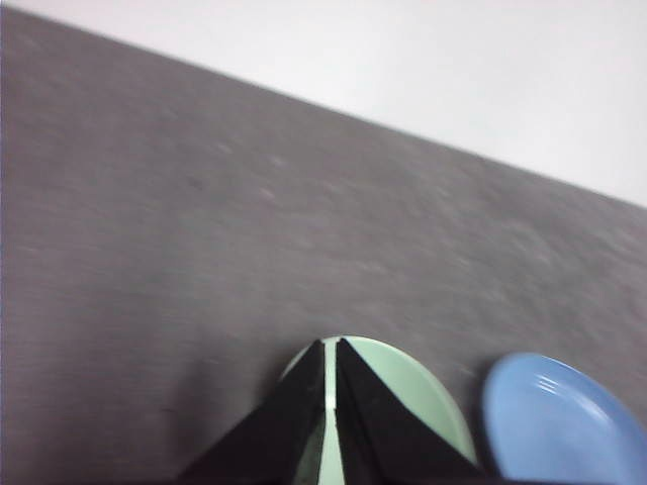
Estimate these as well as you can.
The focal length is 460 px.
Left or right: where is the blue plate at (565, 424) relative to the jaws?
right
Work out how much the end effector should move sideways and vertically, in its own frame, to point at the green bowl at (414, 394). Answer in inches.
2.4 right; 6.1 down
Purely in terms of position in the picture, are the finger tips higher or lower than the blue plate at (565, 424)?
higher
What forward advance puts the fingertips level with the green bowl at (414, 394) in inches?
6.9
